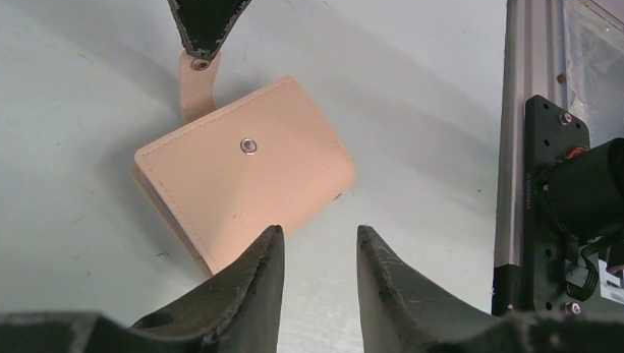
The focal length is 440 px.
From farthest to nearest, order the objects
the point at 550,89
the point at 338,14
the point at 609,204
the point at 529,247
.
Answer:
1. the point at 550,89
2. the point at 338,14
3. the point at 529,247
4. the point at 609,204

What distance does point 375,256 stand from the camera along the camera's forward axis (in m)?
0.11

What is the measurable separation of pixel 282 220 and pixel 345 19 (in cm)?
18.0

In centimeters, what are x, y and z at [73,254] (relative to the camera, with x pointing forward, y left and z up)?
(20.2, 10.9, -3.6)

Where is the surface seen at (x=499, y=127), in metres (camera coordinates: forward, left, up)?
(0.360, -0.156, 0.041)

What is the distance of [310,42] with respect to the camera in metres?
0.31

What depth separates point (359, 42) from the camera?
0.33 meters

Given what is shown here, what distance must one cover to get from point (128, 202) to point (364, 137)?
155 mm

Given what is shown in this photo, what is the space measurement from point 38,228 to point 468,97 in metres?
0.31

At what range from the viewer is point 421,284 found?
0.09m

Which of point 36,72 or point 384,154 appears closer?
point 36,72

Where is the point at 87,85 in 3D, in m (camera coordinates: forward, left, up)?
(0.233, 0.119, 0.048)

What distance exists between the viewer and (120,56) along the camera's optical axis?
0.810 feet

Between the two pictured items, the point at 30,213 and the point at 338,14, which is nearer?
the point at 30,213

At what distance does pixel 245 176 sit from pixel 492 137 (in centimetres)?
22.4

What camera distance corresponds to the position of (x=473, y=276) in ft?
0.96

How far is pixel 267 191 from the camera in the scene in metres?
0.23

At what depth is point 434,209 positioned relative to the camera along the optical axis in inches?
11.80

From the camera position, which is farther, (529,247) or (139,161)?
(529,247)

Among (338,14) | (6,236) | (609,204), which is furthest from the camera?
(338,14)

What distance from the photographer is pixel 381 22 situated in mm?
347

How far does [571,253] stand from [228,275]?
0.31m
